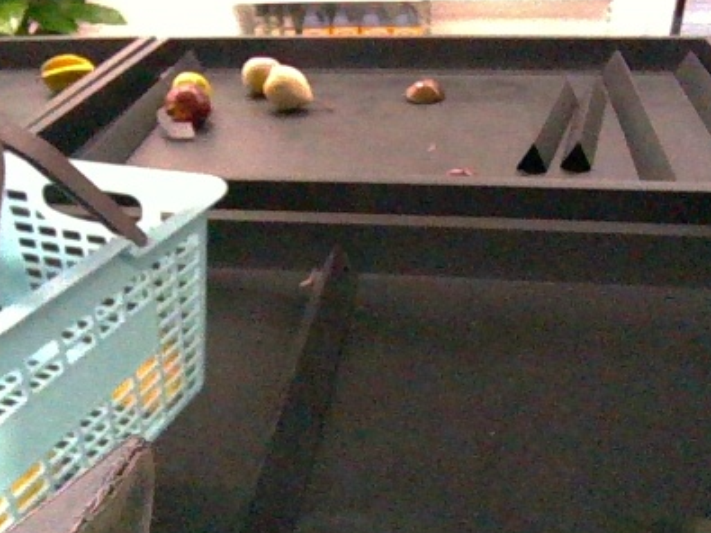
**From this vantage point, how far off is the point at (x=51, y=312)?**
16 in

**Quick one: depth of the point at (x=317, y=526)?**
22 in

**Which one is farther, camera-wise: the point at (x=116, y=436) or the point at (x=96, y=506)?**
the point at (x=116, y=436)

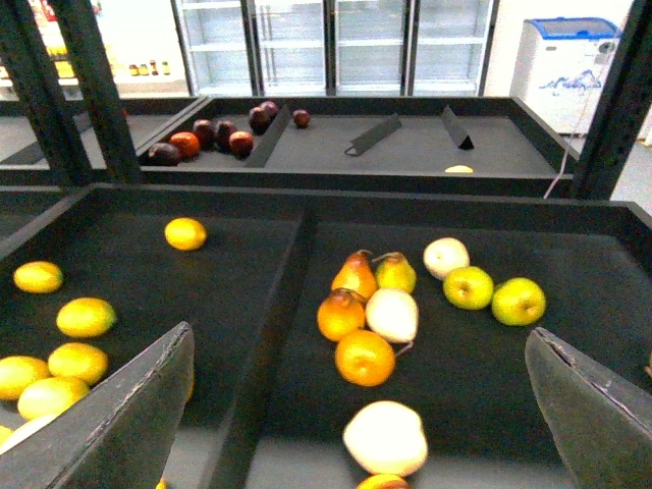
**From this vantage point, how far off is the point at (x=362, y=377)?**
22 in

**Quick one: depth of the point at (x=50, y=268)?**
31 in

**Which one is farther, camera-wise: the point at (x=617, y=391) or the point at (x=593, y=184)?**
the point at (x=593, y=184)

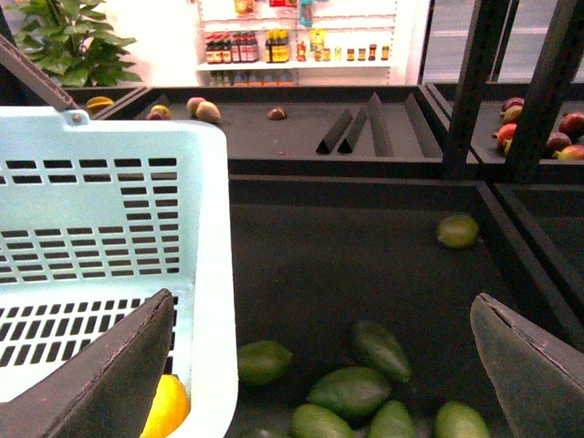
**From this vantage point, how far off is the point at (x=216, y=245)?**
9 in

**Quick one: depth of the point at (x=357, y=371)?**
18 in

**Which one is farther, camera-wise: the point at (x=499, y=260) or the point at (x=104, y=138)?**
the point at (x=499, y=260)

